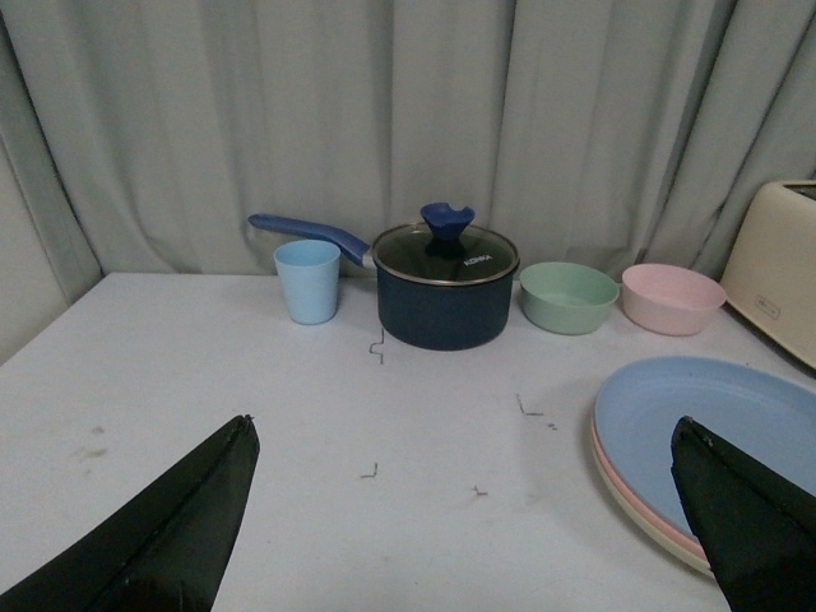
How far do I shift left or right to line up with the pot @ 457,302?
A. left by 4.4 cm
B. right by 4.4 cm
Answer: B
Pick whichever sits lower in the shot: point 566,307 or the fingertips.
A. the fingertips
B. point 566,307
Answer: A
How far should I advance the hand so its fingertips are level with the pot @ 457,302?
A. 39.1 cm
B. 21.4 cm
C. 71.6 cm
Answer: A
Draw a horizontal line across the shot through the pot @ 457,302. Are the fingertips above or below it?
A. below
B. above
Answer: A
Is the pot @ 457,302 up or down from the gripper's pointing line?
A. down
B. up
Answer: A
